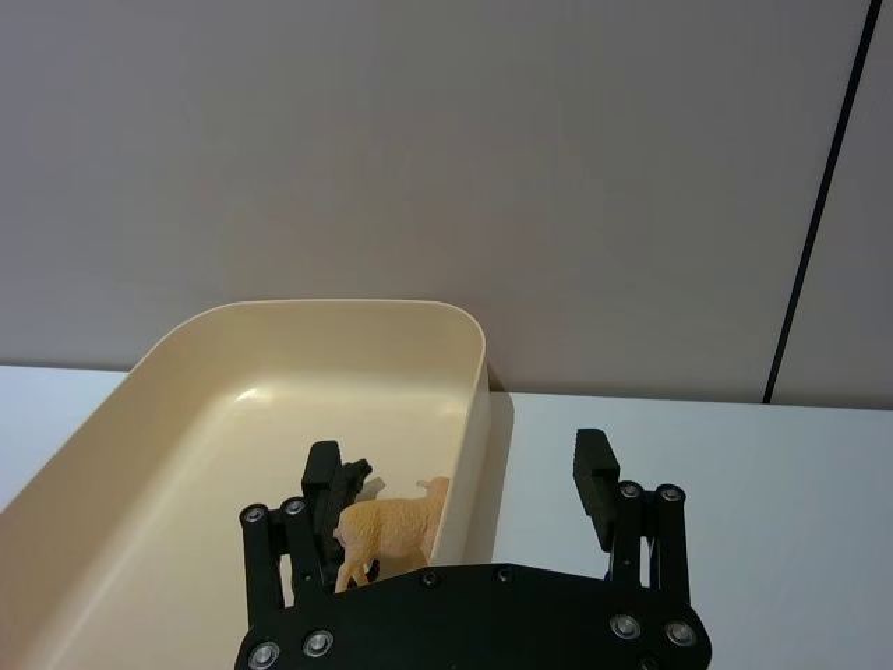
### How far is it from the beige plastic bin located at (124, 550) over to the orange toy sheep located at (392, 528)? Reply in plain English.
Just about 8.0 in.

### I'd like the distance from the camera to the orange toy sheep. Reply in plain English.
The camera is 11.2 in from the orange toy sheep.

